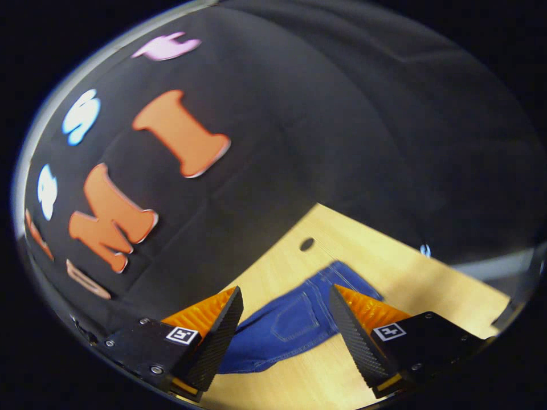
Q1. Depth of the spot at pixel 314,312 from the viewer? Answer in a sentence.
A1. The camera sees the spot at pixel 314,312 at a depth of 30.2 centimeters.

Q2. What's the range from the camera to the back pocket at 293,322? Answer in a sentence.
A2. The back pocket at 293,322 has a depth from the camera of 30.5 centimeters.

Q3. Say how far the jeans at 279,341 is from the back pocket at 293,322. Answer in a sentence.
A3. Between the jeans at 279,341 and the back pocket at 293,322, the distance is 6.2 centimeters.

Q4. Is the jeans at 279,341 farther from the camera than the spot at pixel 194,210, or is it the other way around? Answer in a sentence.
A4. Checking the jeans at 279,341 against the spot at pixel 194,210, the farther from the camera turns out to be the spot at pixel 194,210.

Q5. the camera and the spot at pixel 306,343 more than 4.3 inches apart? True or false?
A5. true

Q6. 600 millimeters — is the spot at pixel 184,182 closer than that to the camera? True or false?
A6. true

